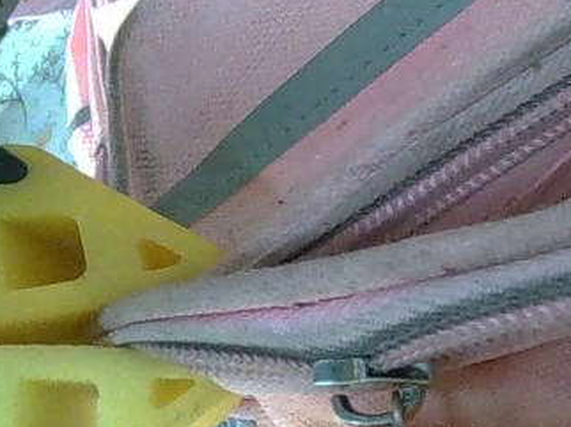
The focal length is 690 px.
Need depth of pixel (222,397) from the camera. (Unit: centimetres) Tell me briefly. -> Pixel (222,397) has a depth from the camera of 10 centimeters.
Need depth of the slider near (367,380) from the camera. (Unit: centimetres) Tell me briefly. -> The slider near (367,380) has a depth from the camera of 8 centimeters.
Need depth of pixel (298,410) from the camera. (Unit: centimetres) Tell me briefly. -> Pixel (298,410) has a depth from the camera of 10 centimeters.
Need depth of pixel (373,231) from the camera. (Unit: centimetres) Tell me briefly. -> Pixel (373,231) has a depth from the camera of 10 centimeters.
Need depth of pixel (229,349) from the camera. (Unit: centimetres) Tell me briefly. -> Pixel (229,349) has a depth from the camera of 9 centimeters.
